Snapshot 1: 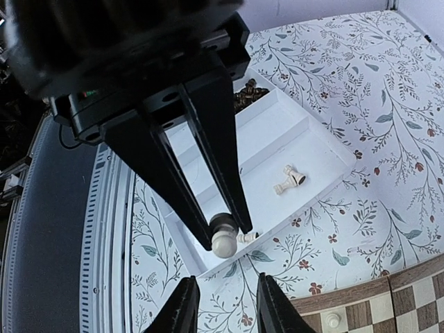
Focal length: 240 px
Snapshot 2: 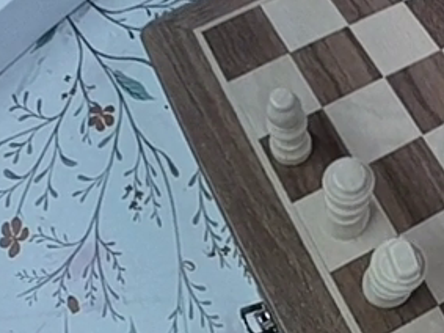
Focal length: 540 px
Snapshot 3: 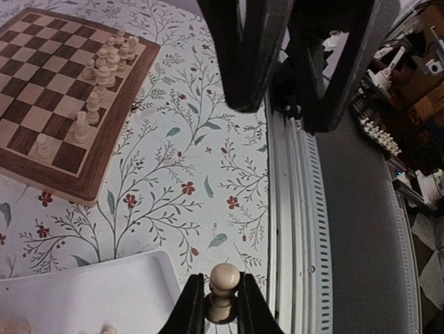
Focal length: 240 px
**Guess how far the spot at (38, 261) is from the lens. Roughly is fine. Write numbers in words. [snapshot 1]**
four hundred seventeen millimetres

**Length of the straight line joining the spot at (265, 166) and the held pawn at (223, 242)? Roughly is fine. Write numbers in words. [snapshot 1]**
two hundred fifty-five millimetres

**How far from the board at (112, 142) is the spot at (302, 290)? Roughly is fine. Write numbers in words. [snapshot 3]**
three hundred thirteen millimetres

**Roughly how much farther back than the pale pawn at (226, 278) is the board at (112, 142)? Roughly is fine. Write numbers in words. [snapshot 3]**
one hundred sixty-three millimetres

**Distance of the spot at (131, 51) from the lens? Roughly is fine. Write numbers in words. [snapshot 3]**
three hundred twenty-one millimetres

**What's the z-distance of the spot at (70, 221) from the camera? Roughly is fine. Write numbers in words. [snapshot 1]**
four hundred thirty-four millimetres

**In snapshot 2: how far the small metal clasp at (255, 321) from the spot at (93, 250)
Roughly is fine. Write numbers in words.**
eighty-one millimetres

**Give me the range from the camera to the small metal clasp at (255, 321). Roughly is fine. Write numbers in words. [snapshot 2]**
two hundred fifteen millimetres

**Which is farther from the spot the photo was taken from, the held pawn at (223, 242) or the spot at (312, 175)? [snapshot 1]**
the spot at (312, 175)

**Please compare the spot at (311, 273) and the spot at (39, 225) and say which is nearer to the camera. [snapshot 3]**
the spot at (39, 225)

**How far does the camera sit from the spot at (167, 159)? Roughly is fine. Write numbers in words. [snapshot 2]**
two hundred forty-nine millimetres

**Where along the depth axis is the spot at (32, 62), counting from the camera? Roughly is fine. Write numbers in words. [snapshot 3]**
two hundred thirty-one millimetres

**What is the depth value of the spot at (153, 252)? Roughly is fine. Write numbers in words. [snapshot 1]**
three hundred forty-five millimetres

